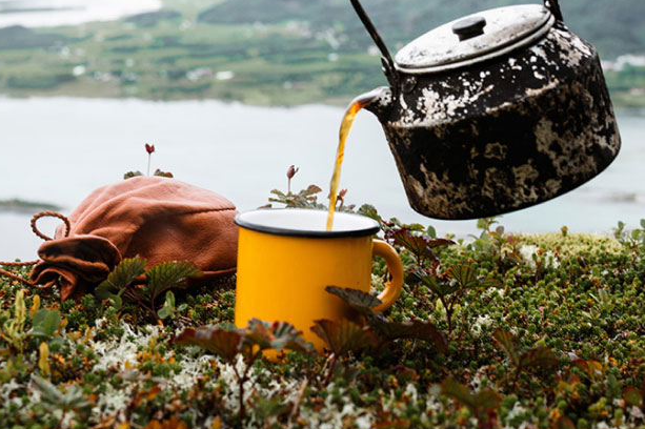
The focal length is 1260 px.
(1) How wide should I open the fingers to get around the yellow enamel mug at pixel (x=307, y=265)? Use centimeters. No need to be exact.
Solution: 11 cm.
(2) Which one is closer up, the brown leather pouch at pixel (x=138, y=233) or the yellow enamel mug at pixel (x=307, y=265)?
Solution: The yellow enamel mug.
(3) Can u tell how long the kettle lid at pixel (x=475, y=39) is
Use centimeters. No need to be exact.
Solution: 12 cm.
